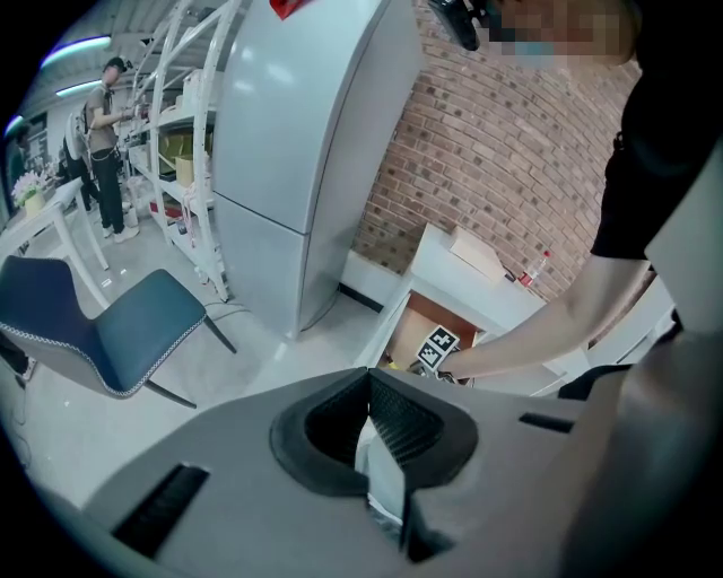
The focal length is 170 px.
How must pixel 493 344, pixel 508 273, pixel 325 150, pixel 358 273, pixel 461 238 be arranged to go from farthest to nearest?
1. pixel 358 273
2. pixel 508 273
3. pixel 461 238
4. pixel 325 150
5. pixel 493 344

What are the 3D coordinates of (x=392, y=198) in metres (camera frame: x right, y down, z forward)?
(0.159, -0.492, 0.883)

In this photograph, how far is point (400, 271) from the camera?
43.92 inches

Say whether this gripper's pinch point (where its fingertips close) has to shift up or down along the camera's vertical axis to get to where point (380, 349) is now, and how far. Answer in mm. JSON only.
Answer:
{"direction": "down", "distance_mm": 134}

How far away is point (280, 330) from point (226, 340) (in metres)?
0.298

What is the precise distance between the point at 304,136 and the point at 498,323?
2.452 feet

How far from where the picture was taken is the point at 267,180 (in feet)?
1.346

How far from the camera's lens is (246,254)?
63.1cm

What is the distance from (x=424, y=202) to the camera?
836 mm

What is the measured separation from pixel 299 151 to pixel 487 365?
2.100 feet

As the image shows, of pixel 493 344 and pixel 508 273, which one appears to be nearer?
pixel 493 344

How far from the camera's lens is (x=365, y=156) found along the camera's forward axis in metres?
0.562

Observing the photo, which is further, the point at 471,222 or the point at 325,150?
the point at 471,222

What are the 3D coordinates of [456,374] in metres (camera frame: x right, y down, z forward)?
(0.210, 0.200, 0.333)

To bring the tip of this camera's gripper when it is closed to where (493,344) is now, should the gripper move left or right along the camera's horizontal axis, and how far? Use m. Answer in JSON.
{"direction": "right", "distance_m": 0.251}

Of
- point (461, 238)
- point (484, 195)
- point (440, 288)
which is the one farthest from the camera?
point (484, 195)

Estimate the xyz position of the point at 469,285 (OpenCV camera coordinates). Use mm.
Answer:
(352, -3, 518)

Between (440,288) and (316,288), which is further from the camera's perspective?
(316,288)

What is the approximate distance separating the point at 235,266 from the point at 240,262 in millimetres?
77

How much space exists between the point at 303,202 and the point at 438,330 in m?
0.484

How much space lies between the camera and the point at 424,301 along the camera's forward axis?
601 mm

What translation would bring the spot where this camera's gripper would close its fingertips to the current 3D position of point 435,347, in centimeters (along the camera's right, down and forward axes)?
(15.8, 8.9, 25.8)

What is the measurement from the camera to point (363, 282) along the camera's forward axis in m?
1.237

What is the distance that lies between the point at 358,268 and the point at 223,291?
893 millimetres

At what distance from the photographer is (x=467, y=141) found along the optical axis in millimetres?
594

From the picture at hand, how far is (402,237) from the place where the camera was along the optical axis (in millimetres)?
986

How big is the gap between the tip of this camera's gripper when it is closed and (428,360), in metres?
0.335
